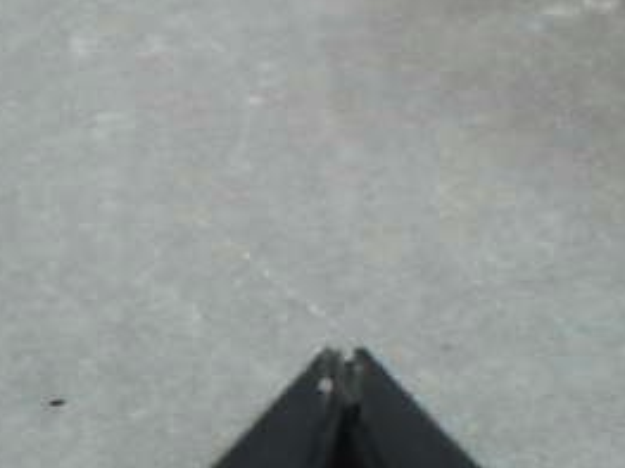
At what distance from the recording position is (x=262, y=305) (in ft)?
0.988

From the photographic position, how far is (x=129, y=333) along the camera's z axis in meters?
0.296

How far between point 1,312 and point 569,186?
0.564 ft

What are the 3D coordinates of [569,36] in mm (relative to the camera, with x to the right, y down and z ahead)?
(97, -75, 401)

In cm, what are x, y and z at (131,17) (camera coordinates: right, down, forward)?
(-7.4, -8.9, 44.2)

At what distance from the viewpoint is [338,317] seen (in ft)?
0.966

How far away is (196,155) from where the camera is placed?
0.360 m

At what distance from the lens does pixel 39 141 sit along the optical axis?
0.374 meters

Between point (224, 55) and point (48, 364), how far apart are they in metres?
0.163

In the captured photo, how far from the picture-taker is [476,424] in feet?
0.861

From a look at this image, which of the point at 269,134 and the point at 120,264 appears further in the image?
the point at 269,134

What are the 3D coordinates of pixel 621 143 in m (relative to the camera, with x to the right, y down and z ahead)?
(0.100, -0.029, 0.345)

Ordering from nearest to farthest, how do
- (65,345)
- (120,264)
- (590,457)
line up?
(590,457)
(65,345)
(120,264)

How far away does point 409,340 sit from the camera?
28.6 centimetres

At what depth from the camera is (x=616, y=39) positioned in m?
0.397

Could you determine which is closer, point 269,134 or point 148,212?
point 148,212

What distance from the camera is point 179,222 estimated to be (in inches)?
13.11

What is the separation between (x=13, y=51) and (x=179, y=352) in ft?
0.631

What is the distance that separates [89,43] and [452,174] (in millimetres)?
168

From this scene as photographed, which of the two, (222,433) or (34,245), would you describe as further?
(34,245)

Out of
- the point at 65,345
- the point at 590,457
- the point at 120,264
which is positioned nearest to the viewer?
the point at 590,457

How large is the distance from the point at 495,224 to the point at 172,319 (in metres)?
0.099
